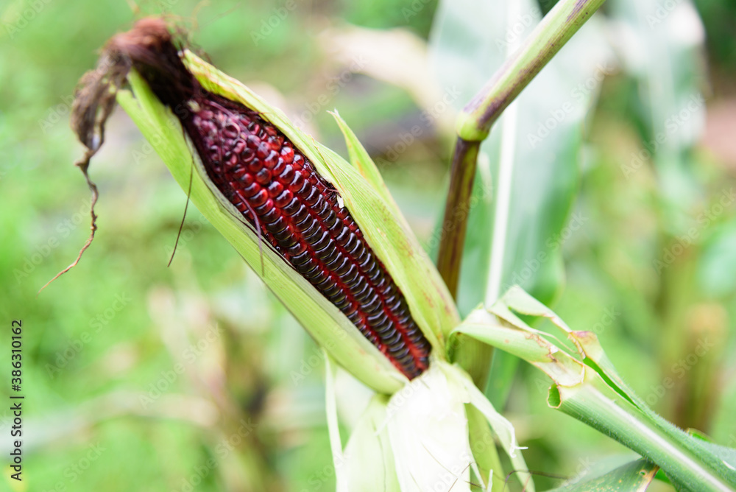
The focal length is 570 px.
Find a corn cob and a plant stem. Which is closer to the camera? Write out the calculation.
Corn cob: at (280, 196), depth ≈ 22.3 cm
Plant stem: at (456, 212), depth ≈ 27.9 cm
Depths: 22.3 < 27.9
Answer: corn cob
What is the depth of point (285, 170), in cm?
22.3
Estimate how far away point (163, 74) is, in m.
0.218
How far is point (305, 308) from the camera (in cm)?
25.3
